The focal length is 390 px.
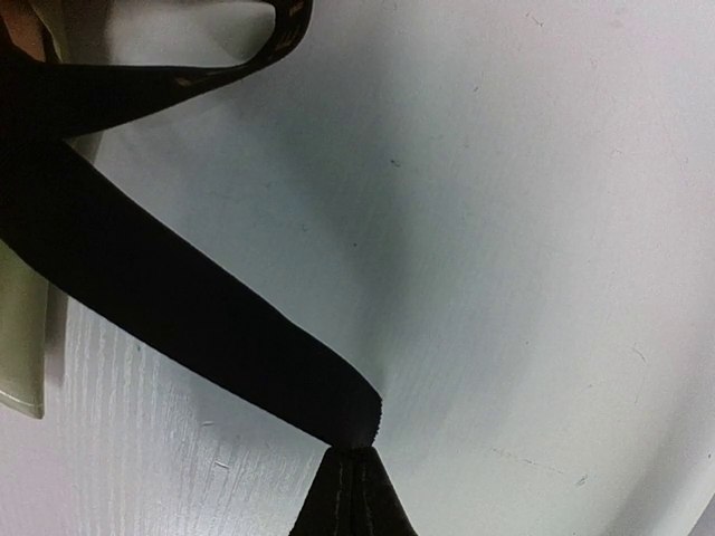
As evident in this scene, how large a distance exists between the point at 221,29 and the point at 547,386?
0.159m

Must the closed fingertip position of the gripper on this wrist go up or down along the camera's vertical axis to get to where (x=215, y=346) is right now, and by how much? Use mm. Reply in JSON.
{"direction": "up", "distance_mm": 30}

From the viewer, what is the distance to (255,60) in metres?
0.094

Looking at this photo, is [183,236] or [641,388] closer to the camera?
[183,236]

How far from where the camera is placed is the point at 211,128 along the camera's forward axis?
9.5 cm

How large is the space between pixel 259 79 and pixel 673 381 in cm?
22.0

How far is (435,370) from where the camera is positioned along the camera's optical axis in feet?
0.375

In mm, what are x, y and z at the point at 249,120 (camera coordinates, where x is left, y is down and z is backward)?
(27, -40, -96)

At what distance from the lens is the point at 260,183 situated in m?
0.099

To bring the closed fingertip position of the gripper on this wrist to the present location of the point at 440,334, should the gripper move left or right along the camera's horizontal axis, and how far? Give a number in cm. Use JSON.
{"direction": "right", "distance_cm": 2.5}

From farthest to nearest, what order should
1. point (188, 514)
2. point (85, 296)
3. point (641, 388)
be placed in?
1. point (641, 388)
2. point (188, 514)
3. point (85, 296)

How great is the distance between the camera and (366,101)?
0.329 feet

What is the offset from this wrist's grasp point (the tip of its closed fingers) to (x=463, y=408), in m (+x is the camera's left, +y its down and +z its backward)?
(-0.035, -0.005, -0.024)

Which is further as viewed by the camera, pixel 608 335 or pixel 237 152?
pixel 608 335

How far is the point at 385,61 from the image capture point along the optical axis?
100 millimetres

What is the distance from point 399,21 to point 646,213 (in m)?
0.119

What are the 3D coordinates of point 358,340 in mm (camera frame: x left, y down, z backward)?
(-2, 20, -109)

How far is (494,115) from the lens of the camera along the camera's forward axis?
0.107m

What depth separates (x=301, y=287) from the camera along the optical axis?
104 millimetres

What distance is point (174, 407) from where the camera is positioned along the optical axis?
10.3cm

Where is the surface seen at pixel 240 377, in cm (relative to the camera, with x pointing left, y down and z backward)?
(3.0, 3.0, -10.2)

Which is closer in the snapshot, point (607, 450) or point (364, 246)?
point (364, 246)

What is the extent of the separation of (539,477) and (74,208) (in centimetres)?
18.7

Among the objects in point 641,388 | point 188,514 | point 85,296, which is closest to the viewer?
point 85,296

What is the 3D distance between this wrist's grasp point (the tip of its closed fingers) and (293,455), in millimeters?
27

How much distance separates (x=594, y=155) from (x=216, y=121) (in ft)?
0.411
